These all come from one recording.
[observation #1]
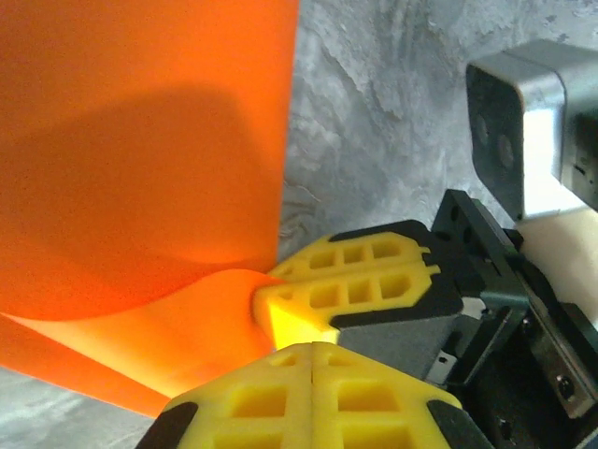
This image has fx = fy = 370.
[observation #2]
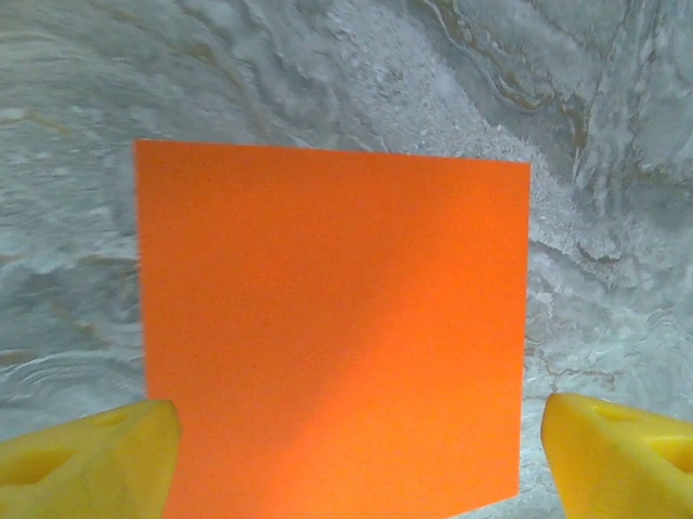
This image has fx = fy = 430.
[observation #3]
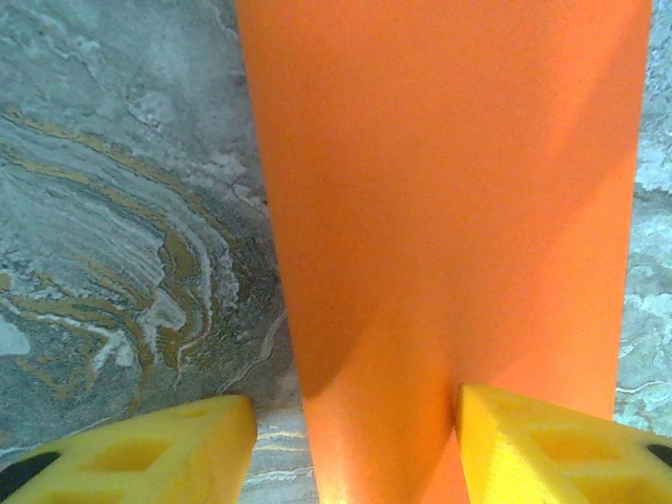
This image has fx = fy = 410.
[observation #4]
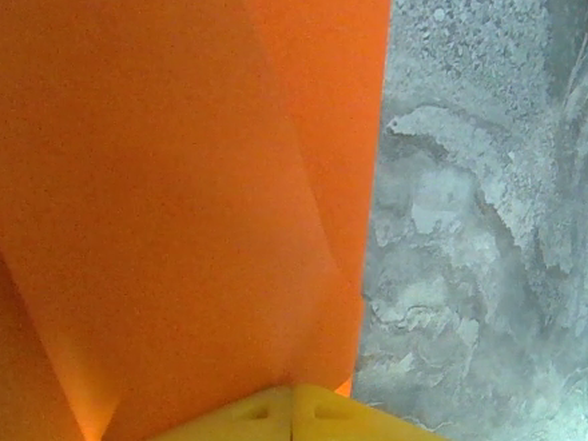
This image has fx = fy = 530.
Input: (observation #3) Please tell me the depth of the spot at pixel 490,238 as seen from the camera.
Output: approx. 9.2 centimetres
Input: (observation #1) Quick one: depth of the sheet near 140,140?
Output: approx. 9.7 centimetres
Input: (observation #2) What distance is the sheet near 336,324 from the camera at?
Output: approx. 19.8 centimetres
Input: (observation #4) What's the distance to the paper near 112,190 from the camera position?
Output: approx. 6.2 centimetres
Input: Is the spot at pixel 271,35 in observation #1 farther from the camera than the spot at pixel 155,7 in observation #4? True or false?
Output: true
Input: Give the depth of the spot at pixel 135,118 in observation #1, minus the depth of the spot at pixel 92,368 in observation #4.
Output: 2.9 centimetres
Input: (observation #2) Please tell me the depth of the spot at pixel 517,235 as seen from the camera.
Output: approx. 23.5 centimetres
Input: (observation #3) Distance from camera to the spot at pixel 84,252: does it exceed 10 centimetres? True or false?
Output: false
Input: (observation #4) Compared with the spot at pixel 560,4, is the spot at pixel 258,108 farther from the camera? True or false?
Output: false
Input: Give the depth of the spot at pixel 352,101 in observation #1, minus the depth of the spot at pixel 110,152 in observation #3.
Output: 9.8 centimetres
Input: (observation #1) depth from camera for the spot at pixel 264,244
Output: approx. 14.1 centimetres
